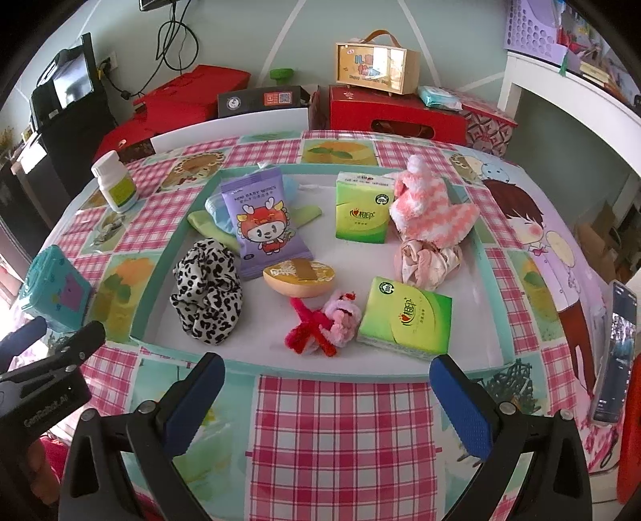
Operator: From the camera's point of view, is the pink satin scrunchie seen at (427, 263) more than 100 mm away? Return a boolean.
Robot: True
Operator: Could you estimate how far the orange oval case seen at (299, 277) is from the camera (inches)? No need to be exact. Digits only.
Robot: 7
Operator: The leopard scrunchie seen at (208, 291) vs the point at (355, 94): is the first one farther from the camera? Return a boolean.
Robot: False
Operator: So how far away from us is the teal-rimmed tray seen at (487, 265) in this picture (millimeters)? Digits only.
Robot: 181
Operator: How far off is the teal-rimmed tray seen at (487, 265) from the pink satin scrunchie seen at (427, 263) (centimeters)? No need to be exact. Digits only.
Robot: 6
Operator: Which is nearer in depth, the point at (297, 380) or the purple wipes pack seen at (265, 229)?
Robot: point at (297, 380)
